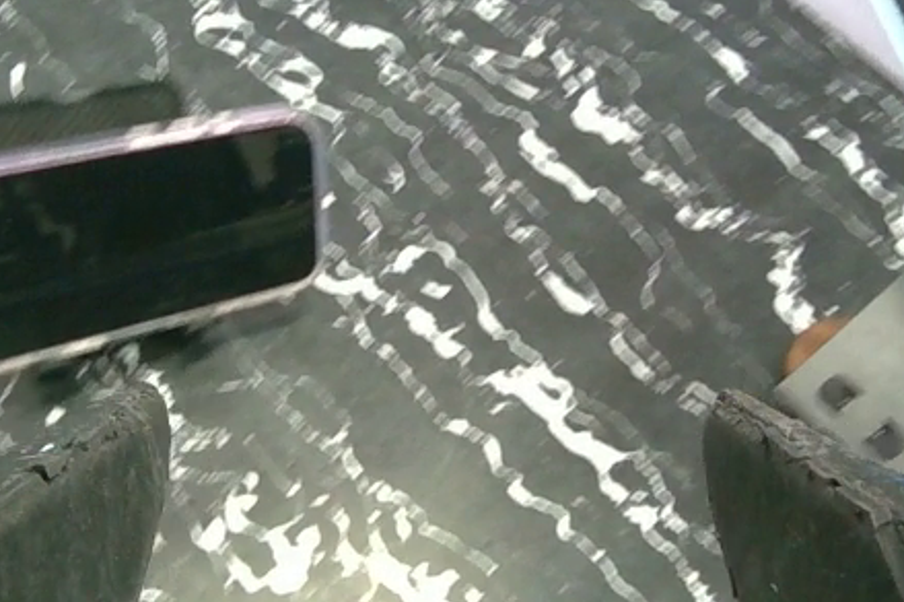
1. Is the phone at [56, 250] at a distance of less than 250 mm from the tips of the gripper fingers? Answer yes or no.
Yes
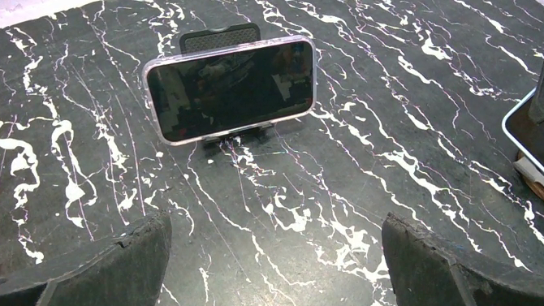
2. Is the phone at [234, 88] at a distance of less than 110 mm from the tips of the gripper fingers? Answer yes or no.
No
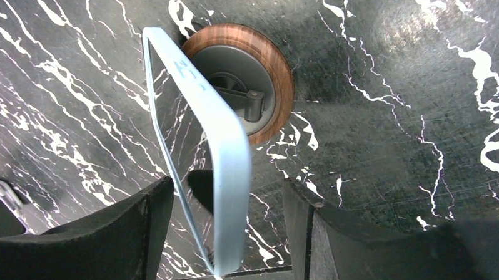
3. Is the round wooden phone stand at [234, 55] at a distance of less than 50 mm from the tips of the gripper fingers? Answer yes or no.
No
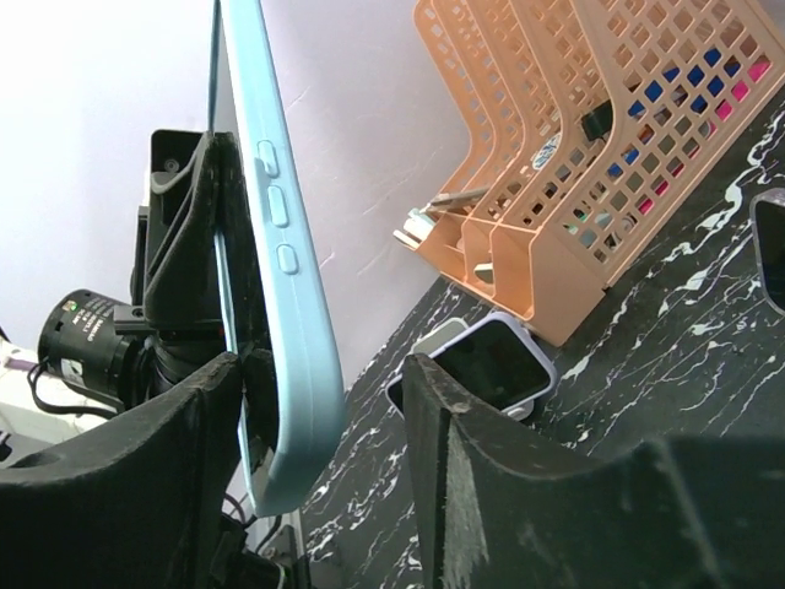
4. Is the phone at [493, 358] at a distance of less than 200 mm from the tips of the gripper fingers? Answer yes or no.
No
